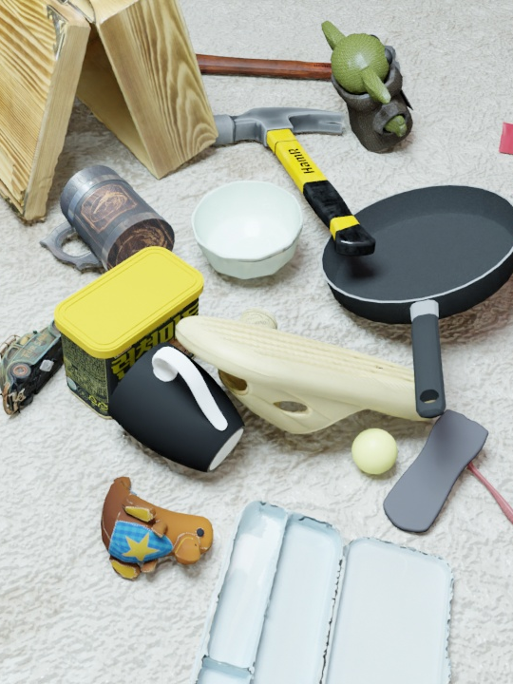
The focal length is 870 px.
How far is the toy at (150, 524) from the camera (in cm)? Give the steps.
Endpoints: (100, 529), (213, 529)
Actual size ≈ 9.2 cm
Size in the image = 213 - 100 = 113 px
Distance = focal length × actual size / size in the image = 870 × 9.2 / 113 = 70.8 cm
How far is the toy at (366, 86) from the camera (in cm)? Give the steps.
Endpoints: (331, 22), (369, 150)
Actual size ≈ 16.5 cm
Size in the image = √((369 - 331)² + (150 - 22)²) = 134 px
Distance = focal length × actual size / size in the image = 870 × 16.5 / 134 = 107.1 cm
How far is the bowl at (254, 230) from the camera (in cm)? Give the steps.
Endpoints: (191, 225), (303, 225)
Actual size ≈ 11.7 cm
Size in the image = 303 - 191 = 112 px
Distance = focal length × actual size / size in the image = 870 × 11.7 / 112 = 90.9 cm
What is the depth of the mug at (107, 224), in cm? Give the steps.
Endpoints: (84, 168), (171, 250)
Actual size ≈ 12.5 cm
Size in the image = √((171 - 84)² + (250 - 168)²) = 120 px
Distance = focal length × actual size / size in the image = 870 × 12.5 / 120 = 90.6 cm
